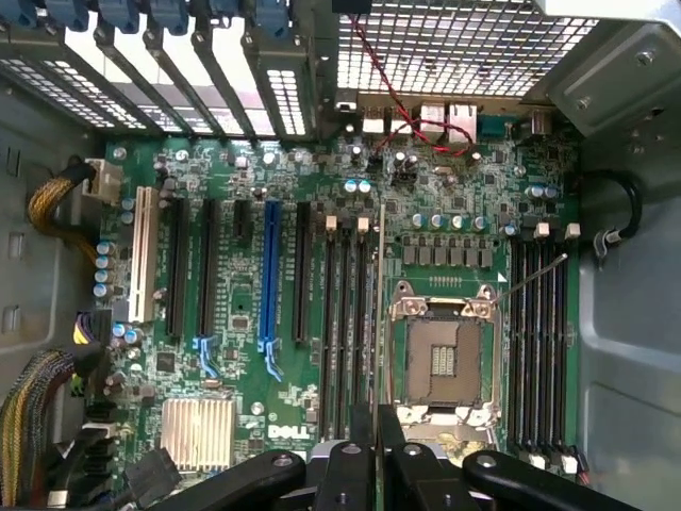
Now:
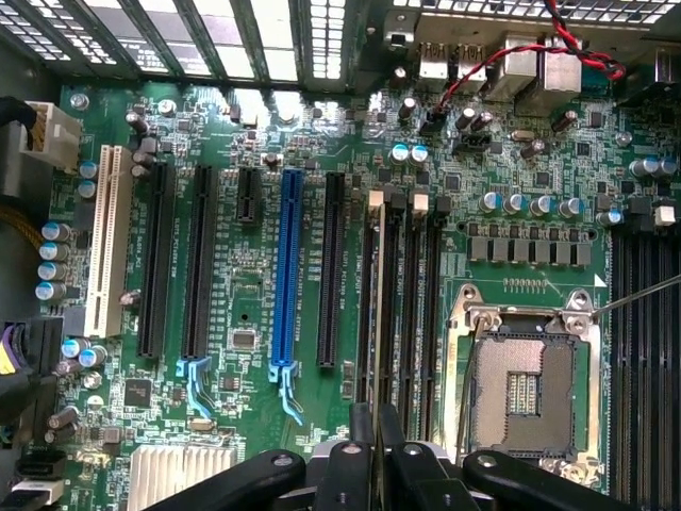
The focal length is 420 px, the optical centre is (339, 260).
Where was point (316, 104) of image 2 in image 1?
[290, 151]
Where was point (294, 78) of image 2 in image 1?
[272, 133]
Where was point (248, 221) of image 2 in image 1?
[241, 238]
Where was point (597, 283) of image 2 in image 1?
[500, 279]
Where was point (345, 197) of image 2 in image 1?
[311, 219]
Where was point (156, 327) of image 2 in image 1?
[178, 314]
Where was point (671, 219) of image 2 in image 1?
[547, 232]
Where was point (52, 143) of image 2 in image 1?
[104, 187]
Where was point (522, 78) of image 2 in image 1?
[435, 133]
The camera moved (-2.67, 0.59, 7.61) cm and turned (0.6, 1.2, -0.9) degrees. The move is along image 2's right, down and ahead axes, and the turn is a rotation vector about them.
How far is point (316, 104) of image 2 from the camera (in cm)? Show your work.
In image 1: (290, 151)
Lens distortion: small
Without the rotation = (290, 151) rotated by (-0.6, -1.2, 0.9) degrees = (283, 155)
Shift in y = 155 - 104 = 51 px
Pixels from centre = 155 - 260 = -105 px
Depth = (focal length * move down - pixels from centre * move ahead) / shift = (420 * 0.59 - (-105) * 7.61) / 51 = (247.8 - (-799.05)) / 51 = 1046.85 / 51 = 20.5 cm
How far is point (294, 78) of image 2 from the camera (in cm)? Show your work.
In image 1: (272, 133)
Lens distortion: small
Without the rotation = (272, 133) rotated by (-0.6, -1.2, 0.9) degrees = (265, 136)
Shift in y = 136 - 78 = 58 px
Pixels from centre = 136 - 260 = -124 px
Depth = (focal length * move down - pixels from centre * move ahead) / shift = (420 * 0.59 - (-124) * 7.61) / 58 = (247.8 - (-943.64)) / 58 = 1191.44 / 58 = 20.5 cm
